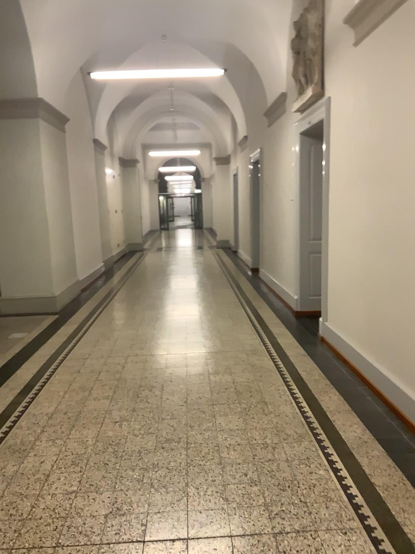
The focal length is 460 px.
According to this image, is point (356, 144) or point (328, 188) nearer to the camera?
point (356, 144)

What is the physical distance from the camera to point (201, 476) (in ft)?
8.44

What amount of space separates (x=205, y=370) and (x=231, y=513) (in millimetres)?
1944

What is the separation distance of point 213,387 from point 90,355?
1.49 meters

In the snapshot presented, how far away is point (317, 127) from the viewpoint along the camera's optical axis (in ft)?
15.6

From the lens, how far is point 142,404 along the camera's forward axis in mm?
3514

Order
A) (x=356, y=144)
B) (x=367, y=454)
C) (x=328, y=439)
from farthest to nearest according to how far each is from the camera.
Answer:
(x=356, y=144)
(x=328, y=439)
(x=367, y=454)

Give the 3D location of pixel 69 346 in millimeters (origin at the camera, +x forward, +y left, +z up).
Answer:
(4906, 1461, -800)

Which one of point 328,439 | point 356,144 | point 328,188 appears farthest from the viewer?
point 328,188

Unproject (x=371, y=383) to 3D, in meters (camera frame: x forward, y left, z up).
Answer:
(3.71, -1.33, -0.90)

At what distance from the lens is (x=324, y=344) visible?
15.7 ft

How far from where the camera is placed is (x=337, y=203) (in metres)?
4.36

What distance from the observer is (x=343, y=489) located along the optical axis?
95.7 inches

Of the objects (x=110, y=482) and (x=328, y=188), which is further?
(x=328, y=188)

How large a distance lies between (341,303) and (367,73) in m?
2.05

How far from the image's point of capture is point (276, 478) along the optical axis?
2.54m

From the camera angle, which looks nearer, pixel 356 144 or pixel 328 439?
pixel 328 439

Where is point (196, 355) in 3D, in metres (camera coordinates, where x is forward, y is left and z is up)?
(4.59, 0.10, -0.83)

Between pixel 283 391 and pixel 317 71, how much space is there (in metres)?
3.21

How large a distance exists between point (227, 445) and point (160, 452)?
417 mm

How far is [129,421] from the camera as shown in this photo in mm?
3240

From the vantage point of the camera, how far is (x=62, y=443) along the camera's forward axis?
9.77 feet

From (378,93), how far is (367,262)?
1292 mm
